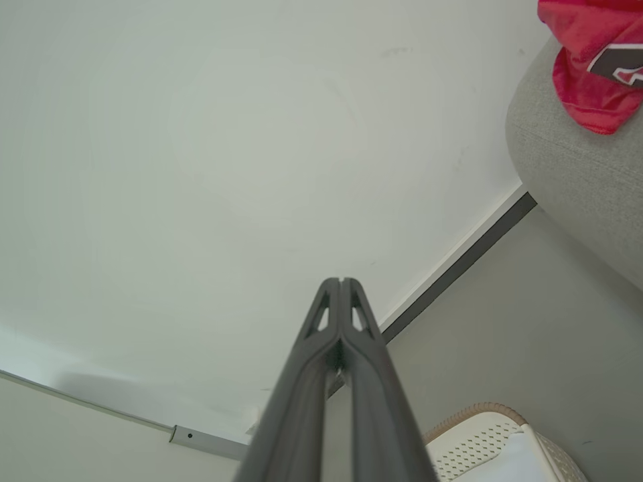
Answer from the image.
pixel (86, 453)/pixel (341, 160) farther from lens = pixel (86, 453)
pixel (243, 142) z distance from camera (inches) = 24.6
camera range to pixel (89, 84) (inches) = 22.8
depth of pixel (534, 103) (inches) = 12.6
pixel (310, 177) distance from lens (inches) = 25.8
